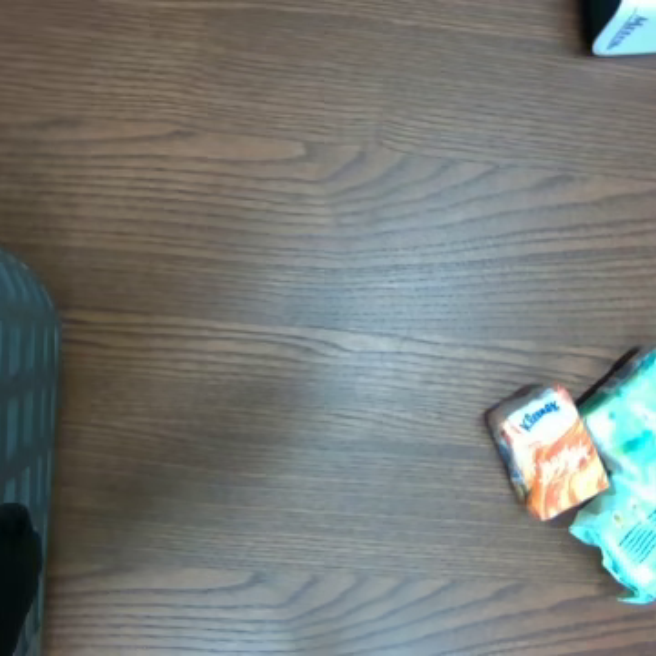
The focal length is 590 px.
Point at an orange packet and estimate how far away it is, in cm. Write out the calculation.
Pixel: (540, 434)
Opposite edges: (518, 393), (574, 506)
Apparent size = sqrt((574 - 518)^2 + (506 - 393)^2) = 126 px
True size: about 8.0 cm
Distance = focal length * true size / apparent size = 590 * 8.0 / 126 = 37.5 cm
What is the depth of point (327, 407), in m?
0.394
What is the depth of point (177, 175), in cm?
38.7
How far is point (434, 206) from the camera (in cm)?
40.2
